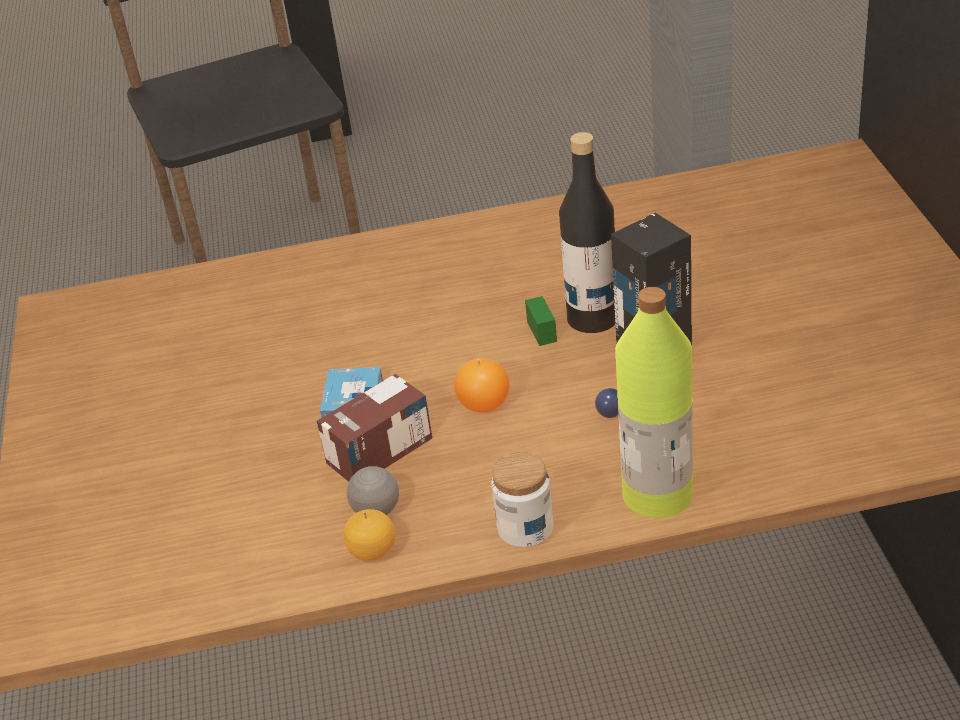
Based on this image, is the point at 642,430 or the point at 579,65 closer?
the point at 642,430

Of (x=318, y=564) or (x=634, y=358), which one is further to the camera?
(x=318, y=564)

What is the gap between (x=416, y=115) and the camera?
417.8 centimetres

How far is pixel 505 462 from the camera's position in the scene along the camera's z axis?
172.3 cm

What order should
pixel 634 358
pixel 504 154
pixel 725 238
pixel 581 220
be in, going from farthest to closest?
pixel 504 154
pixel 725 238
pixel 581 220
pixel 634 358

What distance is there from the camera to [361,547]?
67.89 inches

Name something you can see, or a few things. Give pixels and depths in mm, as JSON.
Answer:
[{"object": "ball", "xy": [607, 403], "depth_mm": 1895}, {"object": "box", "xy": [375, 427], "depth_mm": 1839}]

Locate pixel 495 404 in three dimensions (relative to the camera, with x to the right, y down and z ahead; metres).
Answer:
(0.021, 0.060, 1.926)

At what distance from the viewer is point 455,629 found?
2654 mm

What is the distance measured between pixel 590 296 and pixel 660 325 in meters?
0.42

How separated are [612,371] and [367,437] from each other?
37.5cm

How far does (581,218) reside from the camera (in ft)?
6.39

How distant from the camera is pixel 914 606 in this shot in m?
2.59

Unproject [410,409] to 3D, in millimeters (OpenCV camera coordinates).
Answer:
(-91, 65, 1868)

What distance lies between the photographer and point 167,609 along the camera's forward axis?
5.679ft

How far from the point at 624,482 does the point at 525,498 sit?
145mm

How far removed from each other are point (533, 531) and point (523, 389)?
0.30m

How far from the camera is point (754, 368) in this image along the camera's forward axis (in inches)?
77.59
